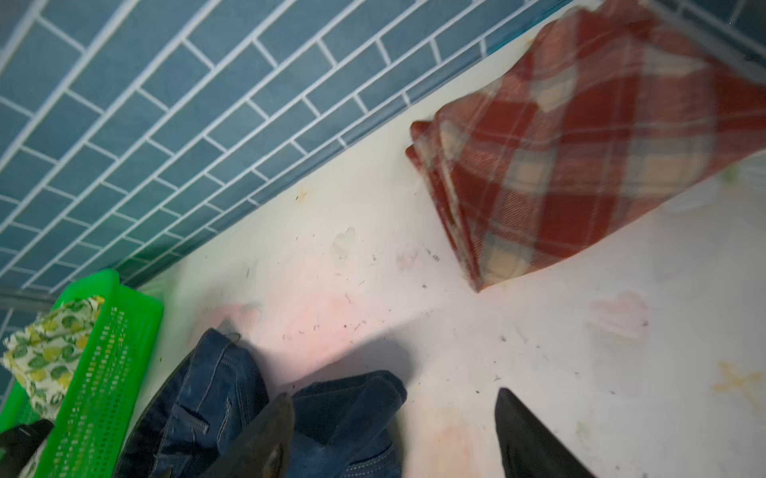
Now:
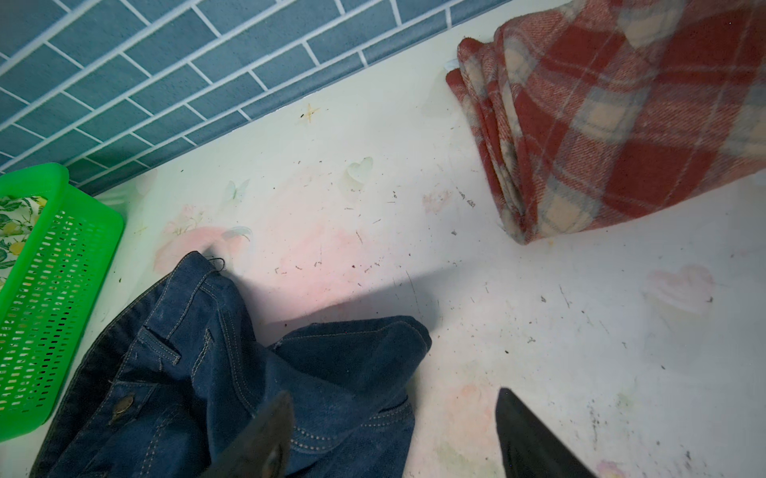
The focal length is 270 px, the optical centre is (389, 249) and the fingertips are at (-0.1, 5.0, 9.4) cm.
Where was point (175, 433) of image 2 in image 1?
out of view
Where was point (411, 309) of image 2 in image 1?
[395, 359]
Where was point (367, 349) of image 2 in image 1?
[348, 404]
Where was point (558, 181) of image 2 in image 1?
[495, 236]
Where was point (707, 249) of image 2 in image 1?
[637, 278]
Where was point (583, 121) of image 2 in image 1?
[512, 179]
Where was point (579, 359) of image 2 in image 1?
[539, 392]
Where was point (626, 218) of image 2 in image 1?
[557, 259]
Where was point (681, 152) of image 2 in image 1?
[588, 200]
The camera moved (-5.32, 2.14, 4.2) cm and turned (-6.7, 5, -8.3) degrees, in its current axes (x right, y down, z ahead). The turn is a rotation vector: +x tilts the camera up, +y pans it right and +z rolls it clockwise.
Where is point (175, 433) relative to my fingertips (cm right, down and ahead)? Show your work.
Same point in image 1: out of view, so can't triangulate
Estimated depth ≈ 23.7 cm
Right of the camera ≈ -19.0 cm
Down from the camera ≈ 15.2 cm
From the fingertips = (right, down, depth) - fingertips = (-19.0, 15.2, 23.7) - (-0.1, 5.0, 9.4) = (-18.9, 10.2, 14.3) cm
Between the fingers? no
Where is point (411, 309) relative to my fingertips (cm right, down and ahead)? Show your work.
Same point in image 1: (395, 359)
Lens distortion: small
Without the rotation = (395, 359) rotated by (6.7, -5, 8.3) degrees = (359, 322)
Shift in x = 359 - 411 = -52 px
Pixels from centre = 359 - 389 = -30 px
Depth = (focal length · move right - pixels from centre · move ahead) / shift = (270 · (-5.32) - (-30) · 4.2) / (-52) = (-1436.4 - (-126)) / (-52) = -1310.4 / (-52) = 25.2 cm
Right of the camera ≈ 2.0 cm
Down from the camera ≈ 5.3 cm
From the fingertips = (right, down, depth) - fingertips = (2.0, 5.3, 25.2) - (-0.1, 5.0, 9.4) = (2.1, 0.3, 15.8) cm
Between the fingers? no
